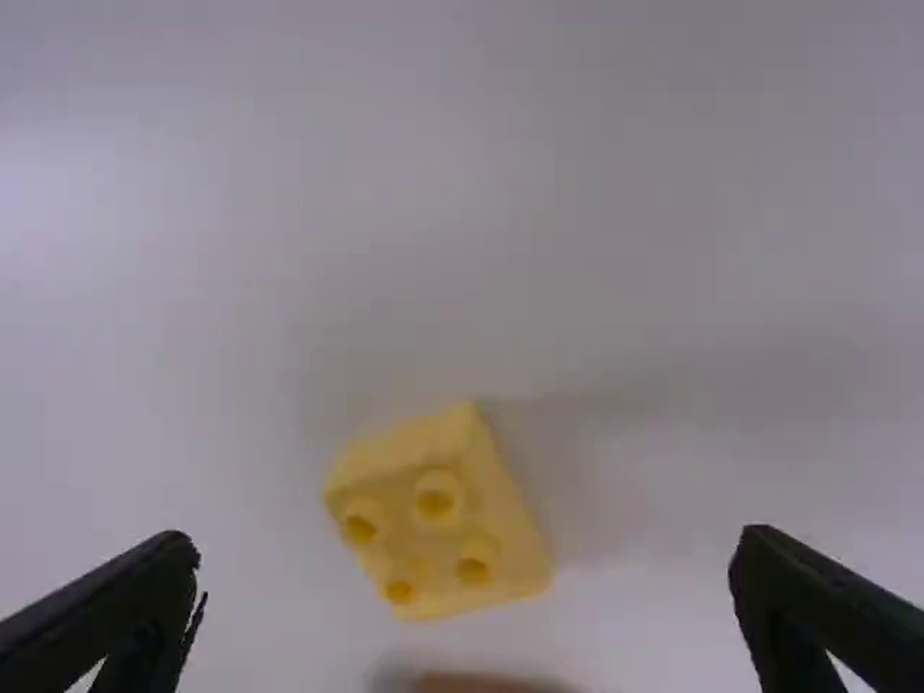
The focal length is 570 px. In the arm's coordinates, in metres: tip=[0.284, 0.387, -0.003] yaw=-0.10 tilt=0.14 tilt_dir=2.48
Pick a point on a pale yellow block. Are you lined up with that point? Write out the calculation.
Pale yellow block: pixel (422, 497)
Spot straight below the gripper: (474, 521)
Error right in the image: about -0.009 m
Error up in the image: about 0.003 m
Image right, in the arm's axes = (cos(yaw), sin(yaw)) = (cos(-0.10), sin(-0.10)) = (0.995, -0.100)
Image up, in the arm's axes = (-sin(yaw), cos(yaw)) = (0.100, 0.995)
Move = error right * image right + error up * image up = -0.009 * (0.995, -0.100) + 0.003 * (0.100, 0.995) = (-0.009, 0.004) m
Goal = tip + move = (0.284, 0.387) + (-0.009, 0.004) = (0.275, 0.391) m
Length of the move = sqrt((-0.009)^2 + 0.004^2) = 0.010 m
Lined up (within 0.02 m)? 0.010 < 0.02, so yes
